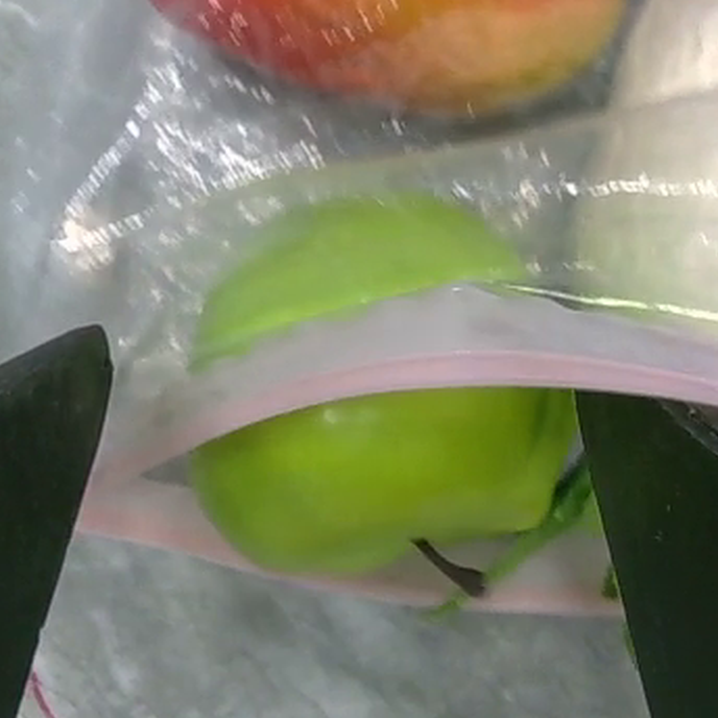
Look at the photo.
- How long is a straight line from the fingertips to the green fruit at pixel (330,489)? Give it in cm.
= 2.4
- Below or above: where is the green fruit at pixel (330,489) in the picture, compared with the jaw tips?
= below
